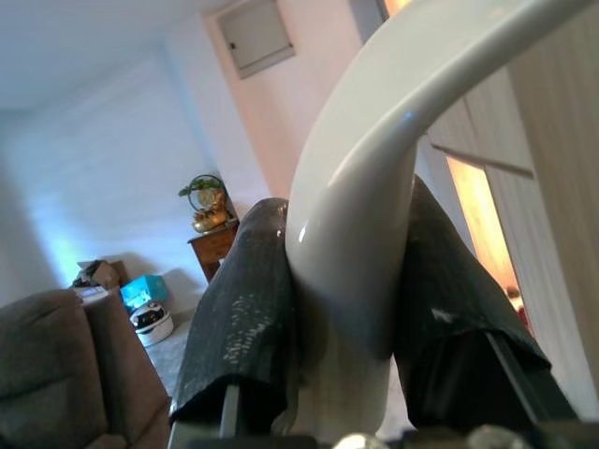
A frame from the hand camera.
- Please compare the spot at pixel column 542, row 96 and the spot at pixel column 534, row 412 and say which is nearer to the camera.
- the spot at pixel column 534, row 412
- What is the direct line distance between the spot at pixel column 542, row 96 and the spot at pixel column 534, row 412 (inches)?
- 31.4 inches
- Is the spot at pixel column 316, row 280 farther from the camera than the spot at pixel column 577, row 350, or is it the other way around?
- the spot at pixel column 577, row 350
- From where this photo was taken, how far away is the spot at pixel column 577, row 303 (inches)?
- 30.8 inches
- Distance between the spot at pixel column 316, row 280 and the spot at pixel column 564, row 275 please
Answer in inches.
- 35.6 inches
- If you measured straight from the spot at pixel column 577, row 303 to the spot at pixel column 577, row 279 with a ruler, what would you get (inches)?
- 2.2 inches
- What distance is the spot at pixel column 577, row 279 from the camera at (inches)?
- 30.3 inches
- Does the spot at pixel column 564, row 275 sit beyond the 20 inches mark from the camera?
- yes
